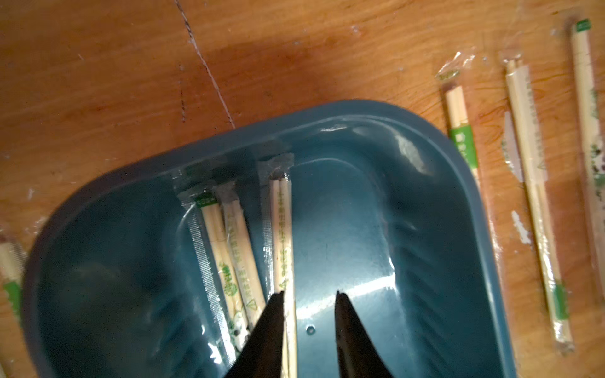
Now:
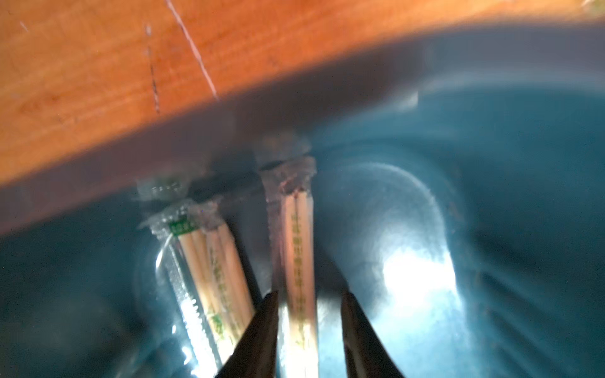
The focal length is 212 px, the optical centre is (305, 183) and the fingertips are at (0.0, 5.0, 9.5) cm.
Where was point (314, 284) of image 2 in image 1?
[292, 240]
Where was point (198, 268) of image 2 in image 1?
[215, 231]
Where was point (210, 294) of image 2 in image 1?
[223, 250]
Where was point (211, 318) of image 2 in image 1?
[222, 269]
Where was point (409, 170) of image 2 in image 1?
[352, 163]
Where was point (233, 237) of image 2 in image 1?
[241, 208]
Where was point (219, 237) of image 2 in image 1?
[232, 209]
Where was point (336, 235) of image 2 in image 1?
[307, 206]
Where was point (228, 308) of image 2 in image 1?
[237, 259]
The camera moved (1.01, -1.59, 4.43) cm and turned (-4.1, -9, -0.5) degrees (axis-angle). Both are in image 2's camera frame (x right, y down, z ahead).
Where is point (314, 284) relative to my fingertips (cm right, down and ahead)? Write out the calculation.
In image 1: (292, 240)
Lens distortion: small
With the camera's turn undone = (292, 240) rotated by (4.1, 9, 0.5) degrees = (325, 224)
Shift in y = 224 − 284 = -60 px
Pixels from centre = 224 − 183 = 41 px
Depth = (focal length × move down − pixels from centre × move ahead) / shift = (212 × (-1.59) − 41 × 4.43) / (-60) = (-337.08 − 181.63) / (-60) = -518.71 / (-60) = 8.6 cm
Right of the camera ≈ 0.4 cm
Down from the camera ≈ 3.9 cm
Offset = (right, down, depth) − fingertips = (0.4, 3.9, 8.6) − (0.0, 5.0, 9.5) = (0.4, -1.1, -0.9) cm
Would closing now pinch that exact spot? maybe
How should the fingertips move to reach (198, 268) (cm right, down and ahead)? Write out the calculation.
In image 1: (215, 231)
Lens distortion: small
With the camera's turn undone = (215, 231) rotated by (4.1, 9, 0.5) degrees = (253, 213)
Shift in x = 253 − 198 = 55 px
Pixels from centre = 253 − 305 = -52 px
Depth = (focal length × move right − pixels from centre × move ahead) / shift = (212 × 1.01 − (-52) × 4.43) / 55 = (214.12 − (-230.36)) / 55 = 444.48 / 55 = 8.1 cm
Right of the camera ≈ -4.1 cm
Down from the camera ≈ 3.0 cm
Offset = (right, down, depth) − fingertips = (-4.1, 3.0, 8.1) − (0.0, 5.0, 9.5) = (-4.1, -2.0, -1.4) cm
Would closing now pinch that exact spot? no
